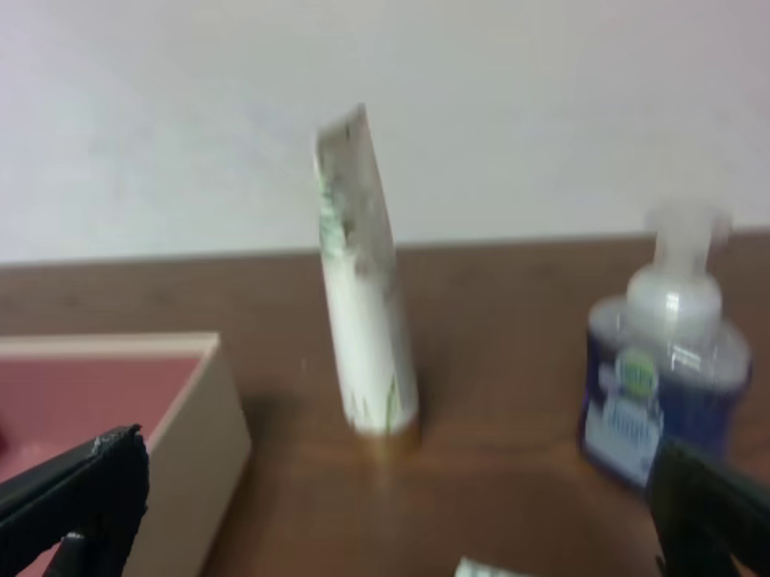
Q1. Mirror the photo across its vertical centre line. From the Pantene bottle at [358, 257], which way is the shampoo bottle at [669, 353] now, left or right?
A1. Left.

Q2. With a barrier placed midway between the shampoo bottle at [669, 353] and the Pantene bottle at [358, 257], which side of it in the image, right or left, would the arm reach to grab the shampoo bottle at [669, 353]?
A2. Right.

